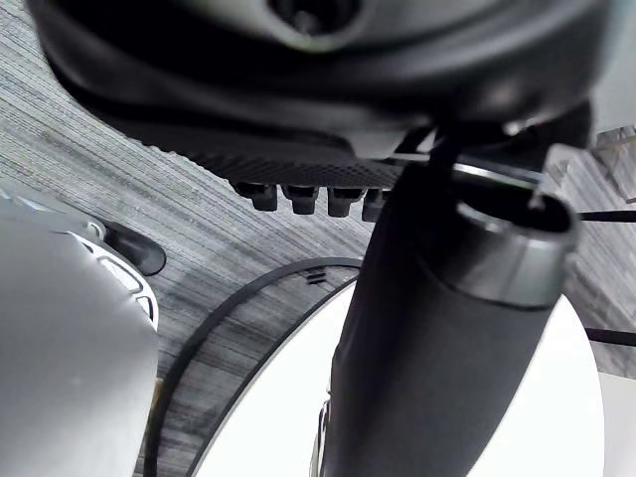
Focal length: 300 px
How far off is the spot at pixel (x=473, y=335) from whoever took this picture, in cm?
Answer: 4.9 cm
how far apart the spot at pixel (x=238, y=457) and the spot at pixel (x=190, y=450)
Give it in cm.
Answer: 43.6 cm
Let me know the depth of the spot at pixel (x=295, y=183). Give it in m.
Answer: 0.079 m
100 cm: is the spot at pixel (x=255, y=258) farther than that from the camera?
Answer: No
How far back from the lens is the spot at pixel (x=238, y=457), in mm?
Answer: 270 mm
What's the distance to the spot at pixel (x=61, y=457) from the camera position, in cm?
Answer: 14.5 cm
